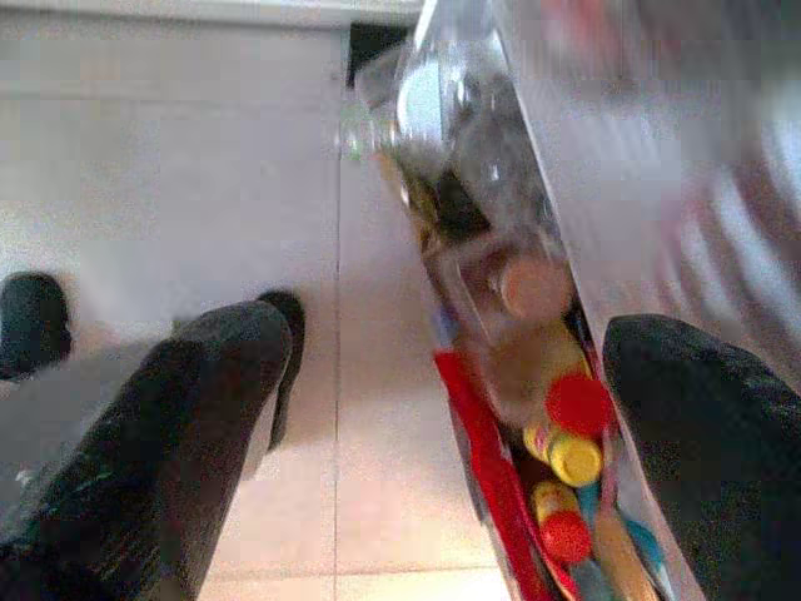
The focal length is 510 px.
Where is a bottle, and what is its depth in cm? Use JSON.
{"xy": [573, 457], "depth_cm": 27.3}
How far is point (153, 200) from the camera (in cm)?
60.0
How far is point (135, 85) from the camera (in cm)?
58.8
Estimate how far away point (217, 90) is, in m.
0.596
